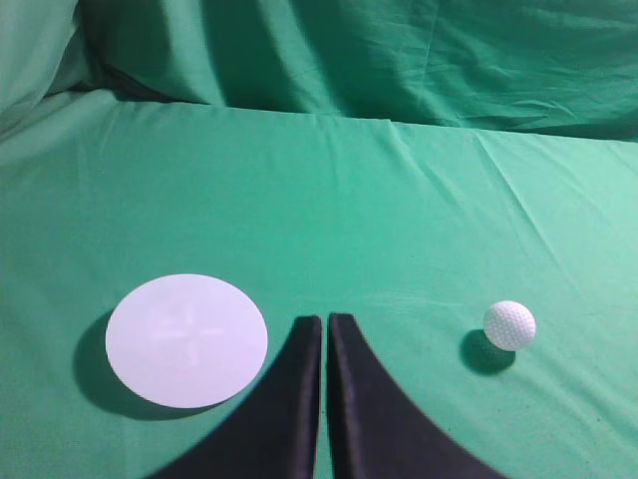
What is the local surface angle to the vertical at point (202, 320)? 84 deg
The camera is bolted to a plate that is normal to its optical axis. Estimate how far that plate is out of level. 50 deg
